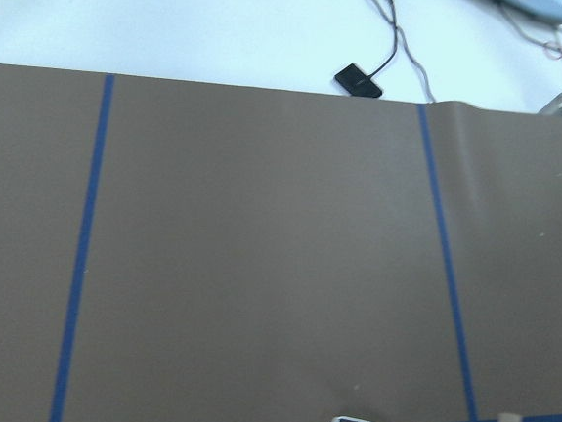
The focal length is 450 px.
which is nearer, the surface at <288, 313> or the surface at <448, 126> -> Between the surface at <288, 313> and the surface at <448, 126>, the one that comes first in depth is the surface at <288, 313>.
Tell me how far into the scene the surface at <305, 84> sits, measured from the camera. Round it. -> In camera coordinates, the surface at <305, 84> has a depth of 73 centimetres.
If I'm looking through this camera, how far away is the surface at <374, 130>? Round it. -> The photo places the surface at <374, 130> at a depth of 59 centimetres.
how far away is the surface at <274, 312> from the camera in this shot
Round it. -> As far as I can tell, the surface at <274, 312> is 47 centimetres from the camera.
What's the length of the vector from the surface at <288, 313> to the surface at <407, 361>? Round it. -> In the real scene, the surface at <288, 313> and the surface at <407, 361> are separated by 14 centimetres, point to point.
